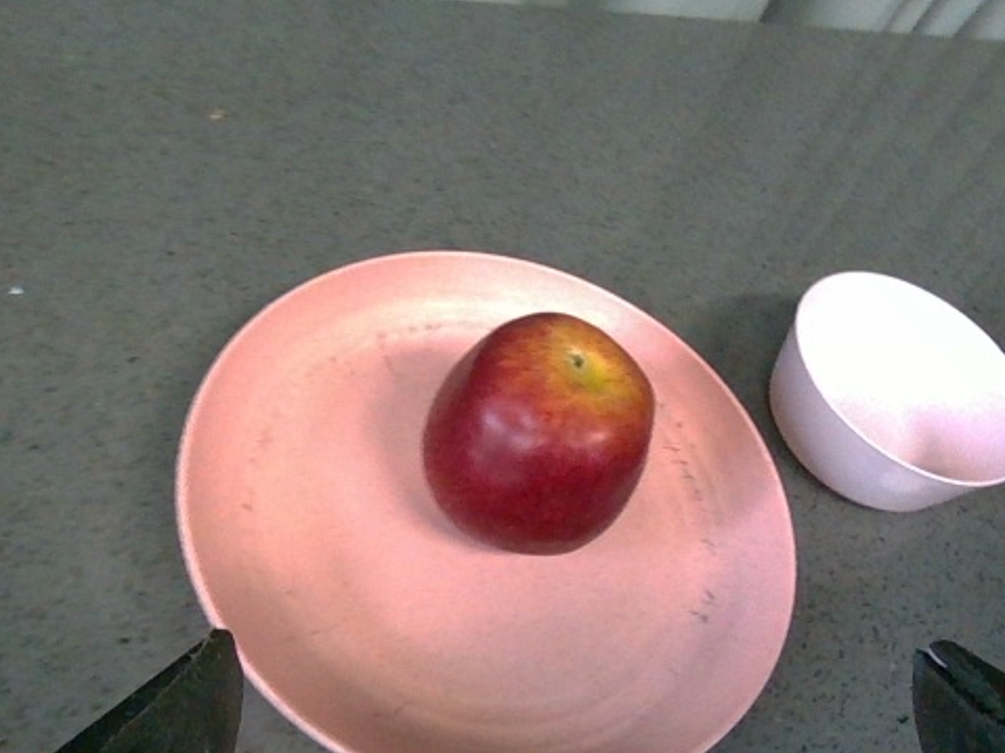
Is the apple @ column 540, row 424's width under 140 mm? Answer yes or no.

yes

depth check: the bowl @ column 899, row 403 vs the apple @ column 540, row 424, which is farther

the bowl

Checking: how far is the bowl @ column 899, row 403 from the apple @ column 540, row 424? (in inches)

approx. 9.7 in

